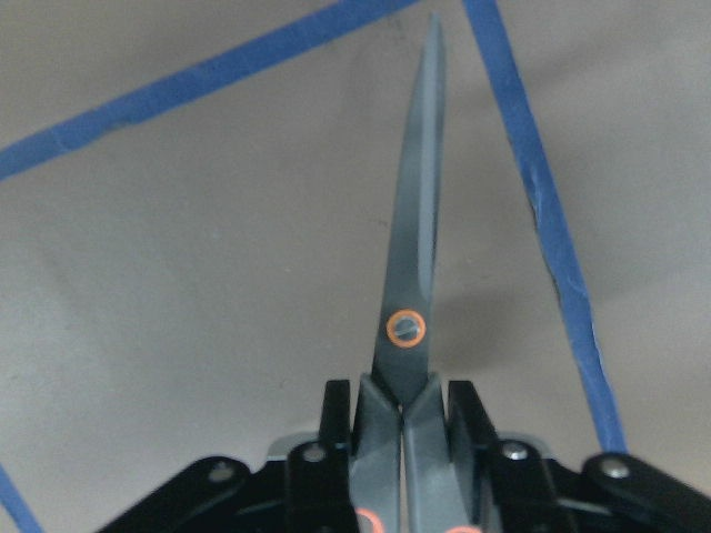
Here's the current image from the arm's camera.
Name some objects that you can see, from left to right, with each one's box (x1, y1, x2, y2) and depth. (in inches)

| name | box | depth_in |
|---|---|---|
| blue tape | [0, 0, 418, 180] | 6.6 |
| blue tape | [463, 0, 627, 452] | 7.3 |

